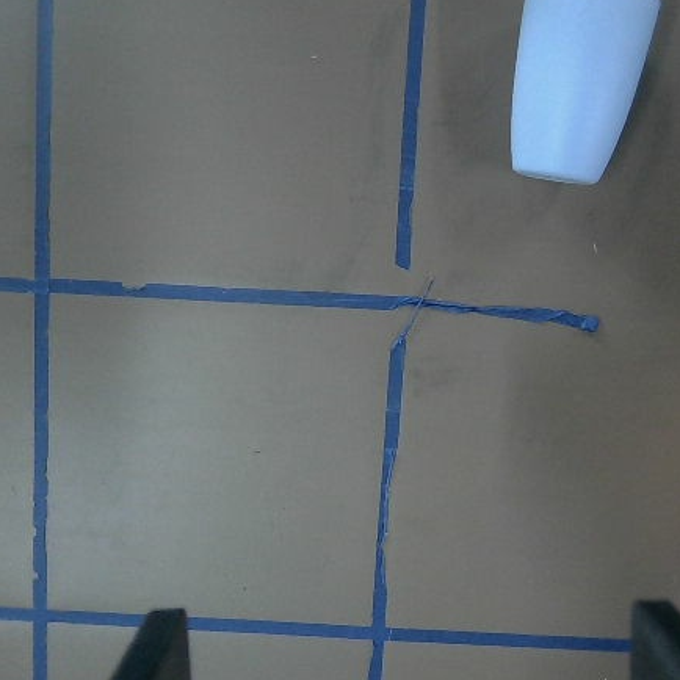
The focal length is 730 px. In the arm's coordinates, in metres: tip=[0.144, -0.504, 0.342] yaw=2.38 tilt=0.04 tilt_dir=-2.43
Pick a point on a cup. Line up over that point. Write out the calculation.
Cup: pixel (586, 35)
Going straight down, the gripper lands at: (371, 411)
Gap right in the image ≈ 0.123 m
Gap up in the image ≈ 0.220 m
Image right, in the arm's axes = (cos(yaw), sin(yaw)) = (cos(2.38), sin(2.38)) = (-0.724, 0.690)
Image up, in the arm's axes = (-sin(yaw), cos(yaw)) = (-0.690, -0.724)
Move = gap right × image right + gap up × image up = 0.123 × (-0.724, 0.690) + 0.220 × (-0.690, -0.724) = (-0.241, -0.074) m
Target = tip + move = (0.144, -0.504) + (-0.241, -0.074) = (-0.097, -0.578) m
Length of the move = √((-0.241)² + (-0.074)²) = 0.252 m
Already lined up (within 0.02 m)? 0.252 ≥ 0.02, so no
